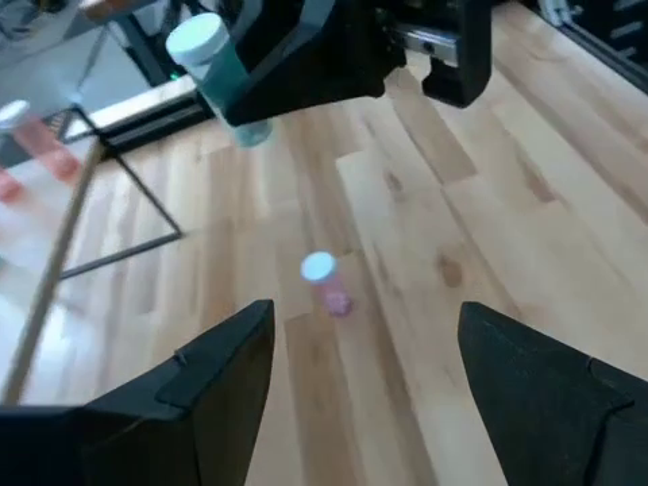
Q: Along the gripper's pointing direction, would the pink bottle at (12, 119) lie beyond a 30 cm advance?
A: no
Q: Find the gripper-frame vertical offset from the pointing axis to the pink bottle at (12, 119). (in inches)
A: Shift 1.3 in up.
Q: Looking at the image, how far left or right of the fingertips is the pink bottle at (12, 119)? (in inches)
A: From here, 10.3 in to the left.
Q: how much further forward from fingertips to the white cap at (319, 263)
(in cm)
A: Still 21.7 cm.
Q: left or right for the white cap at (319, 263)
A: Should be left.
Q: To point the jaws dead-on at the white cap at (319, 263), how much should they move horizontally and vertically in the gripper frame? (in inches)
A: It's 0.9 in to the left and 2.9 in down in the gripper's frame.
